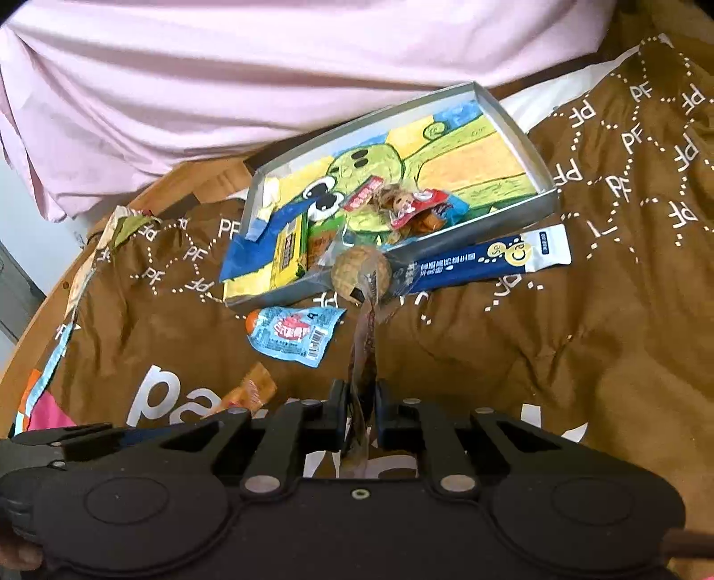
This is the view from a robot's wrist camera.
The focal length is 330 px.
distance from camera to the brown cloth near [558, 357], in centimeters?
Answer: 18 cm.
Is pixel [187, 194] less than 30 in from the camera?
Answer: Yes.
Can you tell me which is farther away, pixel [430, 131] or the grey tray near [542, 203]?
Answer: Pixel [430, 131].
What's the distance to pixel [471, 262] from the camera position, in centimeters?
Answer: 26 cm.
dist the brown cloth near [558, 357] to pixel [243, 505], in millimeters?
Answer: 190 mm.
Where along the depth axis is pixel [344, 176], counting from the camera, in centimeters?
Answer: 41 cm.
